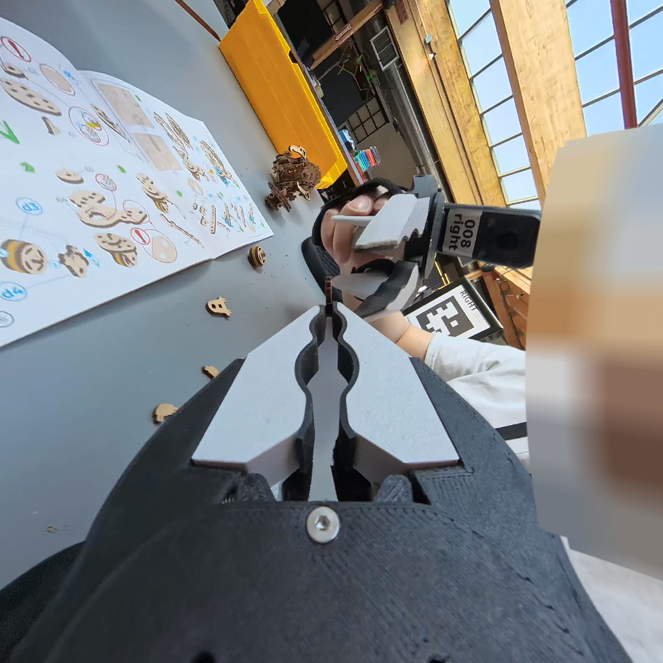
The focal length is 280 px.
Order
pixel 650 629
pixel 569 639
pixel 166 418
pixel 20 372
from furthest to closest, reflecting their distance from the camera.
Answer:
pixel 650 629, pixel 166 418, pixel 20 372, pixel 569 639

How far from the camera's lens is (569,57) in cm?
320.4

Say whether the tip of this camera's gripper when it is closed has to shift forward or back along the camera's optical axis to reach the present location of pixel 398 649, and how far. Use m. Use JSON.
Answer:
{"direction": "back", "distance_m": 0.115}

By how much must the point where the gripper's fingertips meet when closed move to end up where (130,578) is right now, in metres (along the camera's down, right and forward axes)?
(0.054, -0.031, -0.109)

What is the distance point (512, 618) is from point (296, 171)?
54.6 centimetres

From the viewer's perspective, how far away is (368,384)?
0.085 meters

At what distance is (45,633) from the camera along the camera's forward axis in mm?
42

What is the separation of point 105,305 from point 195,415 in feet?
0.339

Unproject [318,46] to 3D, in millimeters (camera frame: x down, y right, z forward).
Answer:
(-5066, -224, 4949)

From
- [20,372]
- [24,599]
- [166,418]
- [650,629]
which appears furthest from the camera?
[650,629]

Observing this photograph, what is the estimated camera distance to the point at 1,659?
65 millimetres

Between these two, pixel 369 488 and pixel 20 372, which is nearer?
pixel 20 372

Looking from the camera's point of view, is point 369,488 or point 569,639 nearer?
point 569,639

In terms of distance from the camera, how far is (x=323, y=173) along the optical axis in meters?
0.563

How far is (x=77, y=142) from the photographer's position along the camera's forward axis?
149 mm

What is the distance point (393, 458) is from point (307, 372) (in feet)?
0.160

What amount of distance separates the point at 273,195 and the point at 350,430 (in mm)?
388

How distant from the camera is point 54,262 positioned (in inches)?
4.76

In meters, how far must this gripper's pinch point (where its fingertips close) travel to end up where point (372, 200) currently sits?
0.111

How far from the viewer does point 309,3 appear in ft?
14.924

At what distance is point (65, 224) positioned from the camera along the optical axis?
0.130 meters

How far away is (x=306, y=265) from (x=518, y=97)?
4.779 meters

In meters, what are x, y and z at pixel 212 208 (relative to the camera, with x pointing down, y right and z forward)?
(-0.109, -0.105, 0.246)

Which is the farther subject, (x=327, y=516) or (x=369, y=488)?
(x=369, y=488)

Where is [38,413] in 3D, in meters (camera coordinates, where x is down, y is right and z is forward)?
(0.030, -0.105, 0.100)

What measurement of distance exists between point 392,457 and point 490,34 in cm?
750.3

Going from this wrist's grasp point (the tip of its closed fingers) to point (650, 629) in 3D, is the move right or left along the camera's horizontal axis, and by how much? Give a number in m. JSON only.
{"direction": "right", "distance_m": 0.213}
